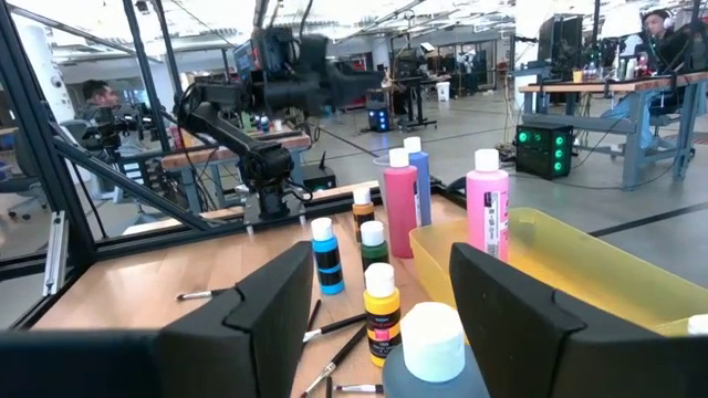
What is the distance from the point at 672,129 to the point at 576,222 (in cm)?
168.9

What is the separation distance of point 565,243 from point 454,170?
3282mm

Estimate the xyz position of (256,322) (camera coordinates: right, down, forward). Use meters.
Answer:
(-0.017, 0.022, 0.062)

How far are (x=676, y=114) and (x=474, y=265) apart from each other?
3.990m

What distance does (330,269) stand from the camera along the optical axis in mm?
468

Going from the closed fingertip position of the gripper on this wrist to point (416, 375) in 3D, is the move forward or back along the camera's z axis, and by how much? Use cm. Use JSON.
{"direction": "forward", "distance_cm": 4.9}

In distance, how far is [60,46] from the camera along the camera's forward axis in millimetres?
4232

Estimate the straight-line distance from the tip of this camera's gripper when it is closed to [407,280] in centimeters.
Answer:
39.9

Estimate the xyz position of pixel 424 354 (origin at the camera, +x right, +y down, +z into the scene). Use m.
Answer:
(0.031, 0.067, 0.152)

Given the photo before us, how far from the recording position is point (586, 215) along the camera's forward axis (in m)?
2.537

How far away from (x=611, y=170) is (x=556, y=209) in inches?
47.15

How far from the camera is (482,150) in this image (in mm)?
449

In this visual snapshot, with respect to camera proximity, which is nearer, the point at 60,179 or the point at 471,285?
the point at 471,285

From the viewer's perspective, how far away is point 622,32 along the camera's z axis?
275.9 cm

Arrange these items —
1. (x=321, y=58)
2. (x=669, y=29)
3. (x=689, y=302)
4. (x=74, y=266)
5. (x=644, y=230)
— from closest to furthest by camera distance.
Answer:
(x=689, y=302)
(x=321, y=58)
(x=74, y=266)
(x=644, y=230)
(x=669, y=29)

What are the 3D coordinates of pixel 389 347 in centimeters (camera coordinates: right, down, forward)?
(3.6, 14.3, 33.9)

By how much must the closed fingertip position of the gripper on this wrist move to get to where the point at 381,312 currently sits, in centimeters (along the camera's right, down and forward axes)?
(1.6, 8.7, 21.9)

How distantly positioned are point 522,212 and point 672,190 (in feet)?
10.335

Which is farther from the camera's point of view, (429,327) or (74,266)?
(74,266)

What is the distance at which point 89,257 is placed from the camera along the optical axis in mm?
670

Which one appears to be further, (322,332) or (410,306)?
(410,306)

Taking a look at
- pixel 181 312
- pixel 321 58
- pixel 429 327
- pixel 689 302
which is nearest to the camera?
pixel 429 327

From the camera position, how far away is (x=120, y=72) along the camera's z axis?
4.496 metres

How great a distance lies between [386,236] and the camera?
0.635m

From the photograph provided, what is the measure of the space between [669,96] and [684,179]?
68.7 cm

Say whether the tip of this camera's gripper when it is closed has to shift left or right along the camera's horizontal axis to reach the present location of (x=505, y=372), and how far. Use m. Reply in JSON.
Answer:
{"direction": "right", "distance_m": 0.022}

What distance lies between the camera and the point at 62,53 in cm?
426.4
